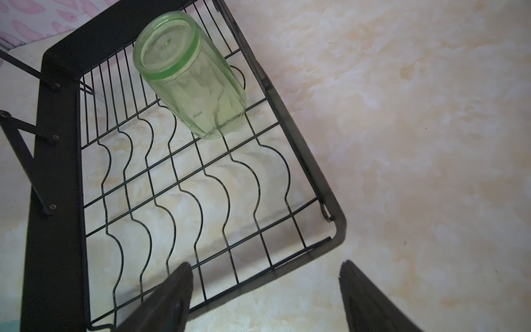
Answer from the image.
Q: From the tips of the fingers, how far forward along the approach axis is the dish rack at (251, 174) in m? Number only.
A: 0.129
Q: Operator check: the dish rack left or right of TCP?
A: left
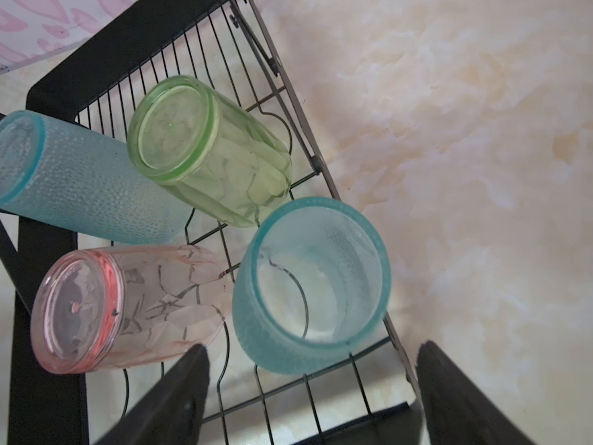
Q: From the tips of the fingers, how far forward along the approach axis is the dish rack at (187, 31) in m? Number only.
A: 0.320
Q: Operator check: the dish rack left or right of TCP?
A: left
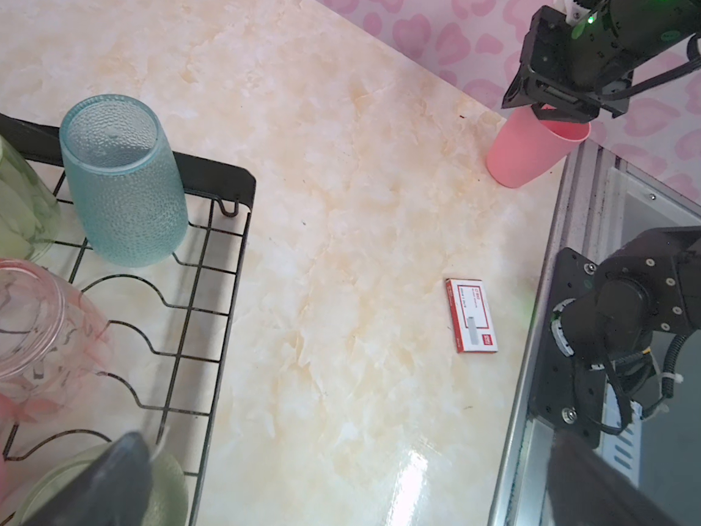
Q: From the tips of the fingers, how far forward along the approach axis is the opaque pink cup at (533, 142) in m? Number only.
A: 0.387
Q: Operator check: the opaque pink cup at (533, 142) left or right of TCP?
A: right
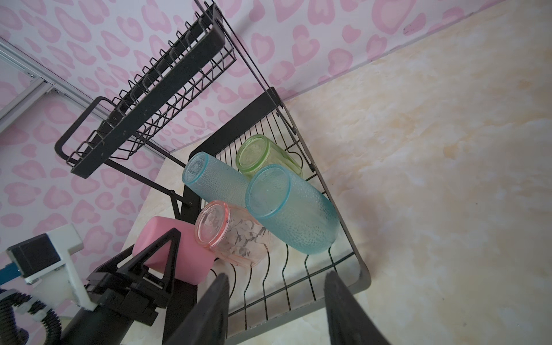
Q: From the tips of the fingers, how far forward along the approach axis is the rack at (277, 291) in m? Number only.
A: 0.106
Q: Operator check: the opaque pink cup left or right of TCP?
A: left
